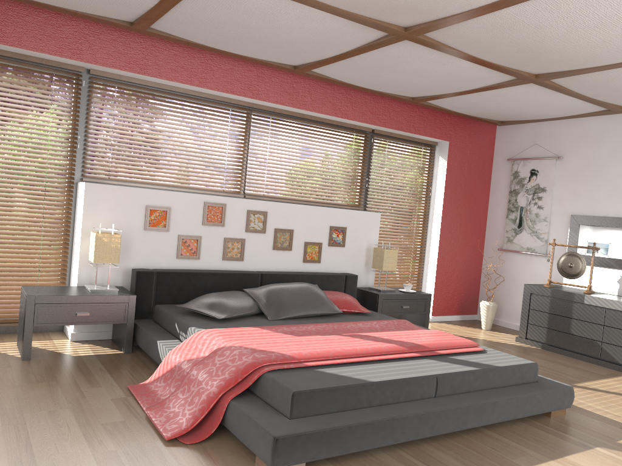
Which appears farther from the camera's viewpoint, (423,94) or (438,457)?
(423,94)

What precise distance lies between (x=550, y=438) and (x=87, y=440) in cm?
241

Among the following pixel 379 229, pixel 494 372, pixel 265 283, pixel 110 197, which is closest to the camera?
pixel 494 372

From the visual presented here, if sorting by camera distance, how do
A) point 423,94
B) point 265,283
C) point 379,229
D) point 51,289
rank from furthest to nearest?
point 379,229, point 423,94, point 265,283, point 51,289

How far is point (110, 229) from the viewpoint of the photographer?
4.04m

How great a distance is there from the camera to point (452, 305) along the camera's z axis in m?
6.47

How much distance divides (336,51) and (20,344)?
304cm

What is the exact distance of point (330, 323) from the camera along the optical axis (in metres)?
3.85

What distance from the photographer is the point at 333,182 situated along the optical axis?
18.3 ft

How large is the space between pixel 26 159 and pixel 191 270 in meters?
1.49

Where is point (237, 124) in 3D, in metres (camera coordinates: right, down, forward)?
(-0.68, -1.01, 5.03)

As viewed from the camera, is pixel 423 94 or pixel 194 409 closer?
pixel 194 409

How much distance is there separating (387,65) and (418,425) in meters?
2.76

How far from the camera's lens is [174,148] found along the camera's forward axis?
15.3 ft

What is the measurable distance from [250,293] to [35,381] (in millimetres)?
1605

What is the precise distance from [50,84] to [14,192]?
2.82ft

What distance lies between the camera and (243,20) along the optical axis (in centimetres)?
349

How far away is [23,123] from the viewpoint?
4.08 meters

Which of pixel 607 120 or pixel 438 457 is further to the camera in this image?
pixel 607 120

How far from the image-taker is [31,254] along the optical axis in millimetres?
4182

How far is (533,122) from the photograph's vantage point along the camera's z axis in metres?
6.21

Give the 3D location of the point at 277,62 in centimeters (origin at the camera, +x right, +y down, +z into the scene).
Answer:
(-29, -146, 460)

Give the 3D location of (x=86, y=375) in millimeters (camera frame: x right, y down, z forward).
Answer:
(-1382, 881, 3316)
